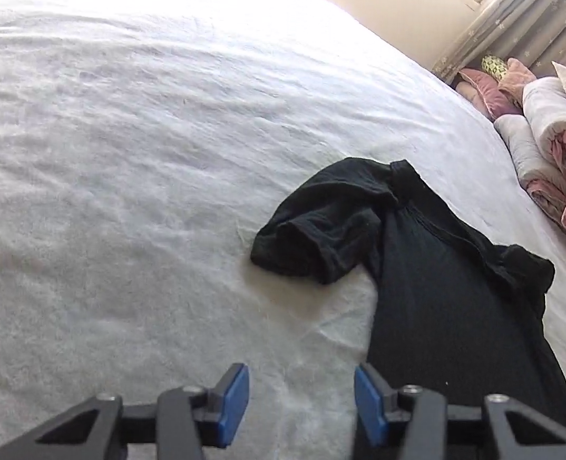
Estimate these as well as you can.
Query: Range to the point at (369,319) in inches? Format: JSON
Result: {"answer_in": 10.2}
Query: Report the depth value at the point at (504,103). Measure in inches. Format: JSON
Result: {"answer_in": 62.9}
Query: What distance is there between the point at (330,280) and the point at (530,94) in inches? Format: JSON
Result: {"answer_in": 51.7}
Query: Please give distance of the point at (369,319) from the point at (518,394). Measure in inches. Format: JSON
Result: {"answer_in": 7.1}
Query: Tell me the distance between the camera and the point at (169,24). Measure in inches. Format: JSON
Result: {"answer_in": 17.3}
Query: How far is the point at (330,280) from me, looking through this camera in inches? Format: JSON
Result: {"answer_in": 10.2}
